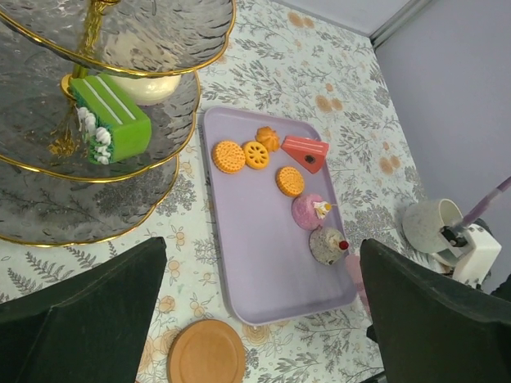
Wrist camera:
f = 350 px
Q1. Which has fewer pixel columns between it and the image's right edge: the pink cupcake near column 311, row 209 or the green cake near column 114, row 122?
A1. the pink cupcake

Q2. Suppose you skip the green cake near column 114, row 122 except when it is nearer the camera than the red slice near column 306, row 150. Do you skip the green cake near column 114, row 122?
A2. no

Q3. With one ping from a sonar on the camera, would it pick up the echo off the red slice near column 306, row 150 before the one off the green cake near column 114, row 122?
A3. no

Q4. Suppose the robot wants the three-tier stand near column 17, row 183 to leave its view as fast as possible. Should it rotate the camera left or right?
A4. right

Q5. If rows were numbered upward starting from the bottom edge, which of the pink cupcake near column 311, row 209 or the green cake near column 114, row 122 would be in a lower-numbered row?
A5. the pink cupcake

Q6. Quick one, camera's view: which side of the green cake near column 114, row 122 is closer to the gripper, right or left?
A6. right

